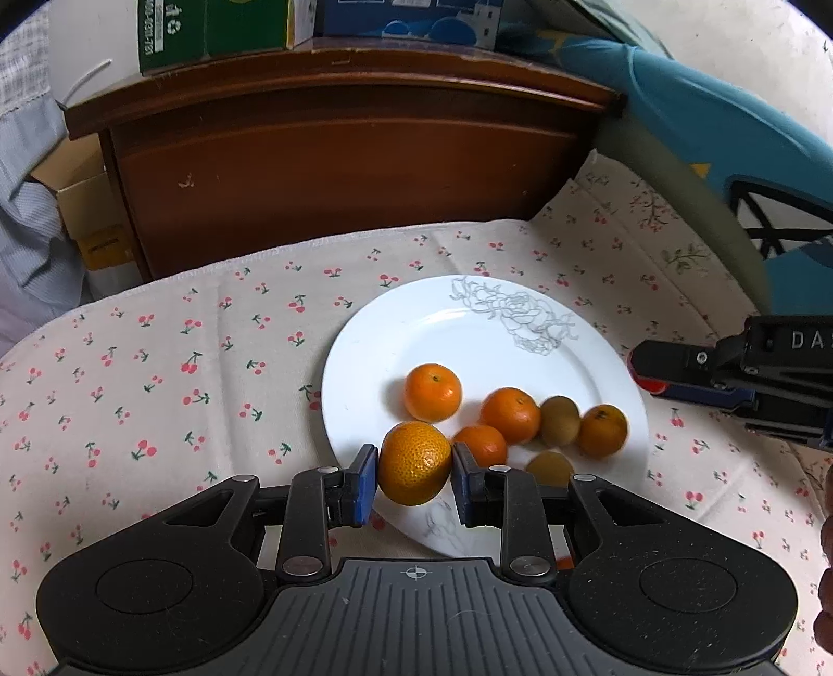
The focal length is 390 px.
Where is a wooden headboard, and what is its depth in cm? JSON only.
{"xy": [339, 172], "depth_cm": 29.3}
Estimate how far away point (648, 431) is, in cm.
21.7
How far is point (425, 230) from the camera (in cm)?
33.8
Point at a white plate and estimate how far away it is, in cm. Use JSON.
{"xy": [375, 342], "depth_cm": 23.9}
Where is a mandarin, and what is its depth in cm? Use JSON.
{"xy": [415, 462], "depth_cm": 13.5}
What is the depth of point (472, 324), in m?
0.269
